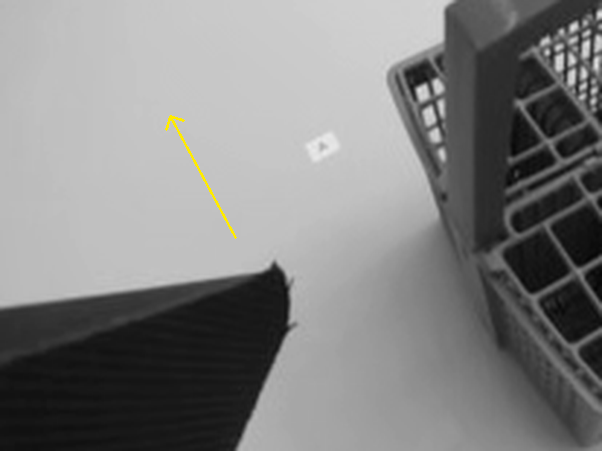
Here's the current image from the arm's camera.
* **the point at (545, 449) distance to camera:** 27.4 cm
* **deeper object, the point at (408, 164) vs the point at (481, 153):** the point at (408, 164)
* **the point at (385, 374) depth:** 31.5 cm
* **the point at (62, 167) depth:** 44.7 cm
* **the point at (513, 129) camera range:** 21.6 cm
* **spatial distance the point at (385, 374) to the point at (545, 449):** 8.4 cm
